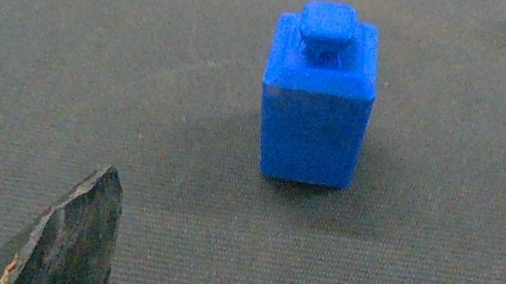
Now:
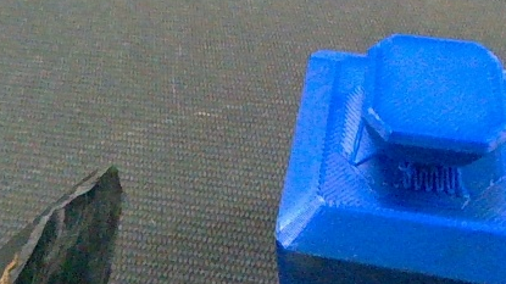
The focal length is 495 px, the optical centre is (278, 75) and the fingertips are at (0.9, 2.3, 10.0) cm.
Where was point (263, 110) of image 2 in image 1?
[249, 63]
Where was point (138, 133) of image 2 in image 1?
[170, 73]
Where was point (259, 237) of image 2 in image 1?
[246, 128]
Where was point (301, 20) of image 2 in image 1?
[275, 12]
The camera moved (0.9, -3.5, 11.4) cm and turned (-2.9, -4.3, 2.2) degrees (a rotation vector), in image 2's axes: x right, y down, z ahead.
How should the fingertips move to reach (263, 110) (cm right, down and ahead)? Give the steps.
Match in image 1: (249, 63)
Lens distortion: small
Corrected for the turn = (249, 63) rotated by (2.9, 4.3, -2.2) degrees = (285, 38)
Parallax in y = 38 - 110 = -72 px
Pixels from centre = 38 - 75 = -37 px
Depth = (focal length × move down - pixels from centre × move ahead) / parallax = (495 × (-3.5) - (-37) × 11.4) / (-72) = (-1732.5 - (-421.8)) / (-72) = -1310.7 / (-72) = 18.2 cm
Right of the camera = (x - centre x) × depth / focal length = (263 - 278) × 18.2 / 495 = -0.6 cm
Down from the camera = (y - centre y) × depth / focal length = (110 - 75) × 18.2 / 495 = 1.3 cm
From the fingertips = (right, down, depth) - fingertips = (-0.6, 1.3, 18.2) - (0.9, 2.3, 10.0) = (-1.5, -1.0, 8.2) cm
Between the fingers? no
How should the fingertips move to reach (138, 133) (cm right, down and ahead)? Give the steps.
Match in image 1: (170, 73)
Lens distortion: small
Corrected for the turn = (170, 73) rotated by (2.9, 4.3, -2.2) degrees = (208, 52)
Parallax in y = 52 - 133 = -81 px
Pixels from centre = 52 - 75 = -23 px
Depth = (focal length × move down - pixels from centre × move ahead) / parallax = (495 × (-3.5) - (-23) × 11.4) / (-81) = (-1732.5 - (-262.2)) / (-81) = -1470.3 / (-81) = 18.2 cm
Right of the camera = (x - centre x) × depth / focal length = (138 - 278) × 18.2 / 495 = -5.1 cm
Down from the camera = (y - centre y) × depth / focal length = (133 - 75) × 18.2 / 495 = 2.1 cm
From the fingertips = (right, down, depth) - fingertips = (-5.1, 2.1, 18.2) - (0.9, 2.3, 10.0) = (-6.0, -0.2, 8.2) cm
Between the fingers? no
